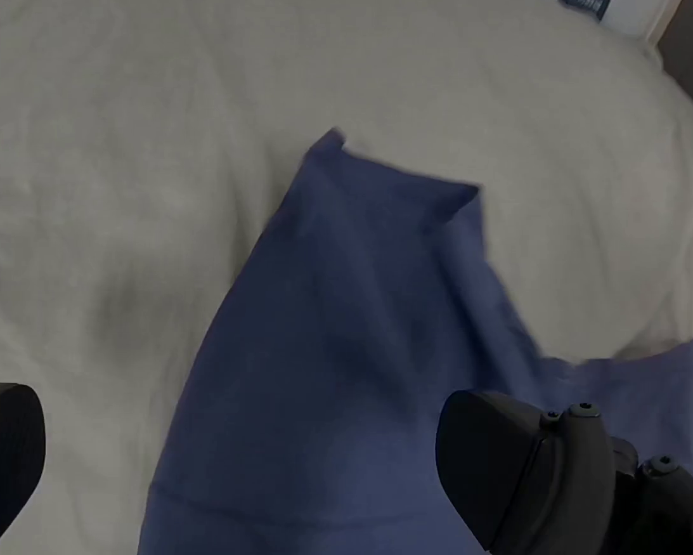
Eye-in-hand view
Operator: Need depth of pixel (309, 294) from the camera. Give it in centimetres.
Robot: 18.1cm
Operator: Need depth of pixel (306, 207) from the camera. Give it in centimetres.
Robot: 19.3cm
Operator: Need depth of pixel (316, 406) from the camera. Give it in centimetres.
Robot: 16.2cm
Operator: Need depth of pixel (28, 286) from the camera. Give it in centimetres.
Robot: 14.0cm
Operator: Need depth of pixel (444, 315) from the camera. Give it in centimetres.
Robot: 19.7cm
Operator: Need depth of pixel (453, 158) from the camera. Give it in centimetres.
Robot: 25.3cm
